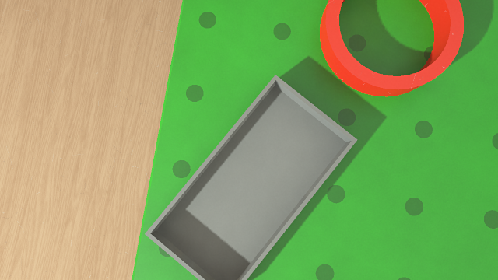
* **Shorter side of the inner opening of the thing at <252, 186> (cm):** 6.6
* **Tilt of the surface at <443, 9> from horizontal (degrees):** 90
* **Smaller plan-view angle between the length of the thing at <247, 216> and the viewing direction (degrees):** 42
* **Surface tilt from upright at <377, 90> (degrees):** 1
